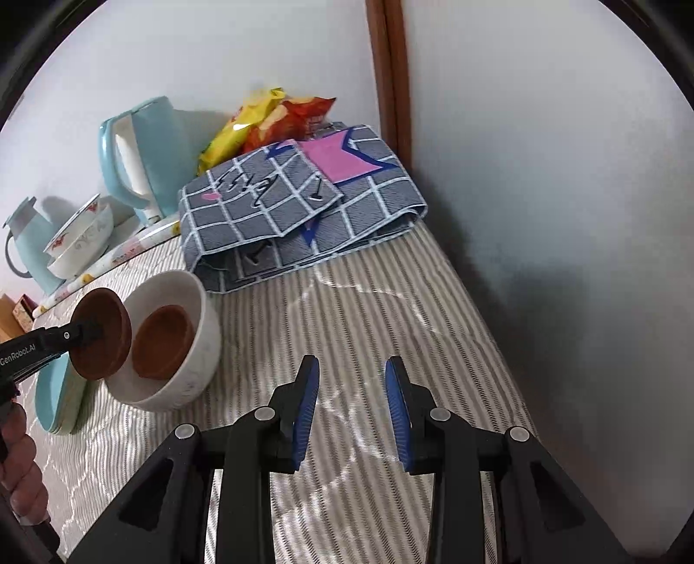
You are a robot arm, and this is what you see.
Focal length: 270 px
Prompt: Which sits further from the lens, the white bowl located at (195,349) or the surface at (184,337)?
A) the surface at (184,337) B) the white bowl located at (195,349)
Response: A)

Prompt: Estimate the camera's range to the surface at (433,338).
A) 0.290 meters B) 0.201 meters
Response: B)

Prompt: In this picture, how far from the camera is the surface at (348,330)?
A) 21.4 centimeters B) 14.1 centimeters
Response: A)

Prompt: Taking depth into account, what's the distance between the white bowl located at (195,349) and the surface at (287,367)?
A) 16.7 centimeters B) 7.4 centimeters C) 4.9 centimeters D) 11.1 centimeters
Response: B)

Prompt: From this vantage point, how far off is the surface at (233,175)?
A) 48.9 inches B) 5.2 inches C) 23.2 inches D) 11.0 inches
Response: D)

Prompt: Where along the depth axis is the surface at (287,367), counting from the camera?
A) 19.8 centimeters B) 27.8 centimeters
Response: A)

